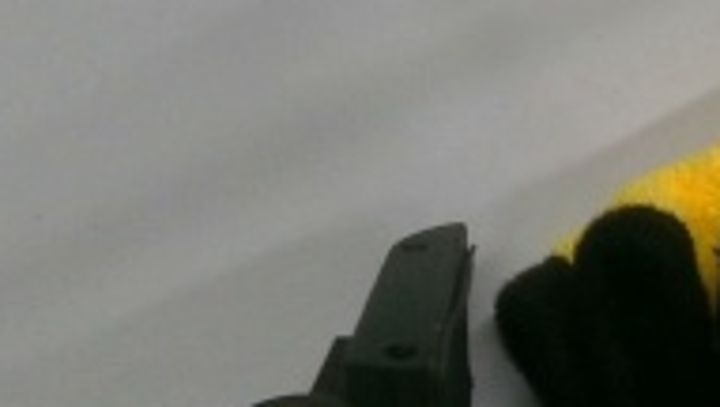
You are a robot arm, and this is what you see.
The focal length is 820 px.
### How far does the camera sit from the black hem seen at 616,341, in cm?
8.8 cm

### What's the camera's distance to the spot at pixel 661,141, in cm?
12.7 cm

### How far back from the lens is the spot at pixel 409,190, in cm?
12.4 cm

